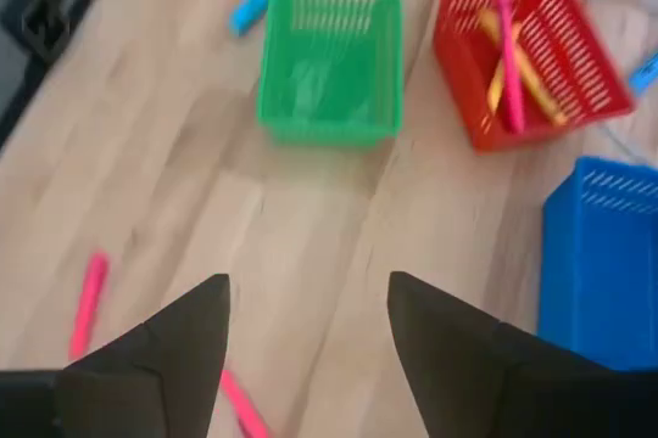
Operator: Going to the pink plastic marker at [98, 265] and then back again, does the gripper move leftward first, in the camera's view?
(1) no (2) yes
Robot: (2) yes
Operator: If sunlight bounced off a mirror at the yellow marker at [492, 24] and landed on the pink plastic marker at [98, 265], which way in the frame would the reflected light travel, left or right?
(1) right (2) left
Robot: (2) left
Operator: When handing tools across in bottom-to-top image order, which of the yellow marker at [492, 24] or the pink plastic marker at [98, 265] passes over first?
(1) the yellow marker (2) the pink plastic marker
Robot: (2) the pink plastic marker
Operator: If you slide a card upward over the picture from the bottom, which of the yellow marker at [492, 24] or the pink plastic marker at [98, 265] disappears sooner?
(1) the yellow marker (2) the pink plastic marker
Robot: (2) the pink plastic marker
Operator: Pulling the blue basket at [603, 274] to centre it in the picture: is the leading edge its left or right side?
(1) right (2) left
Robot: (2) left
